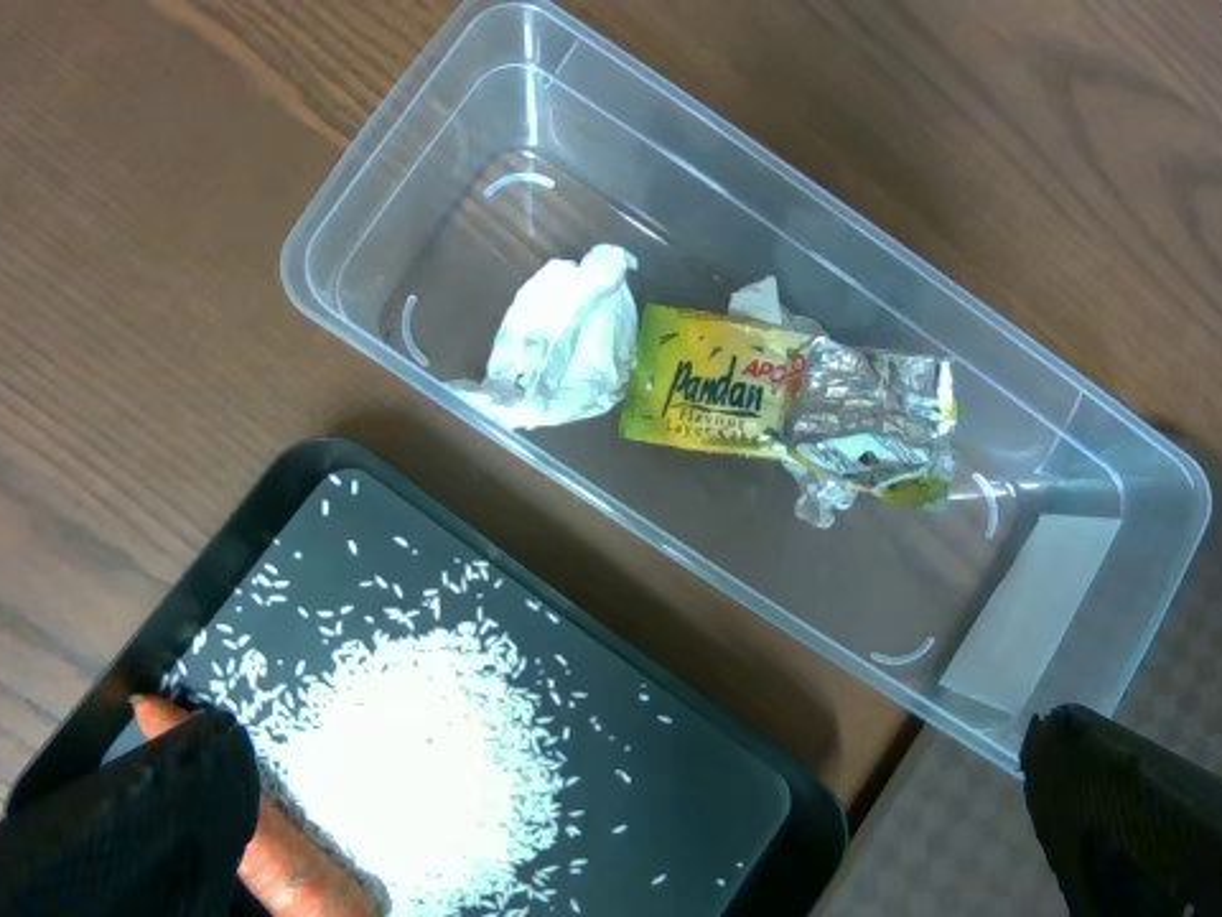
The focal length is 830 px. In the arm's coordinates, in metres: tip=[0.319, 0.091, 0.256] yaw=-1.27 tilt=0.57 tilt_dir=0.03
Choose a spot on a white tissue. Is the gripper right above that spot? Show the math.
White tissue: at (563, 342)
Spot straight below the gripper: (528, 592)
Gap right in the picture ~ 0.010 m
Gap up in the picture ~ 0.100 m
Picture right, in the arm's axes = (cos(yaw), sin(yaw)) = (cos(-1.27), sin(-1.27)) = (0.296, -0.955)
Picture up, in the arm's axes = (-sin(yaw), cos(yaw)) = (0.955, 0.296)
Move = gap right * picture right + gap up * picture up = 0.010 * (0.296, -0.955) + 0.100 * (0.955, 0.296) = (0.098, 0.020) m
Goal = tip + move = (0.319, 0.091) + (0.098, 0.020) = (0.417, 0.111) m
Length of the move = sqrt(0.098**2 + 0.020**2) = 0.100 m
Lined up (within 0.02 m)? 0.100 >= 0.02, so no
